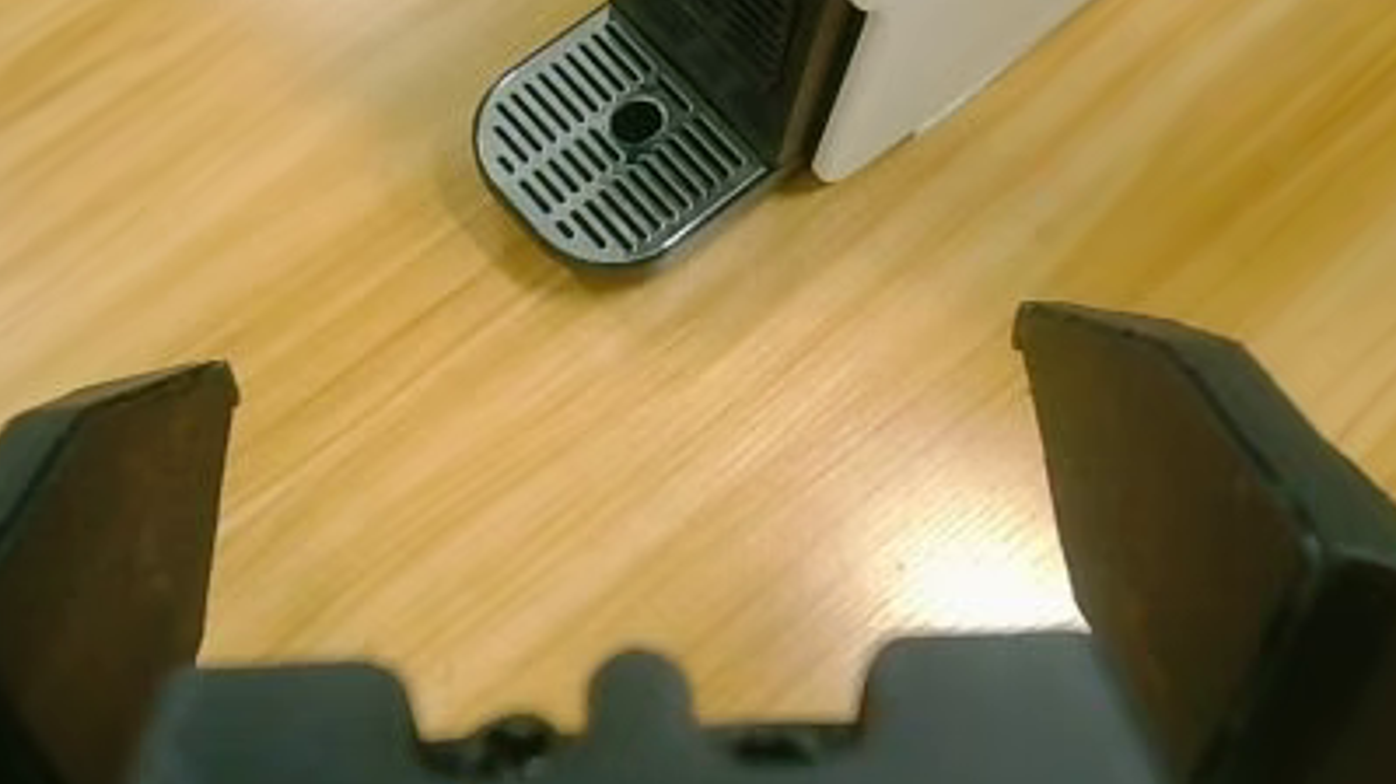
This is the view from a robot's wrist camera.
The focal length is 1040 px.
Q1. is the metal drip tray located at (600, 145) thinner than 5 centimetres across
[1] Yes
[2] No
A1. 2

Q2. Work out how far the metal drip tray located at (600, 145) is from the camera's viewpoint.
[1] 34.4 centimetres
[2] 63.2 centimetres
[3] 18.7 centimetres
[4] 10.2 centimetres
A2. 1

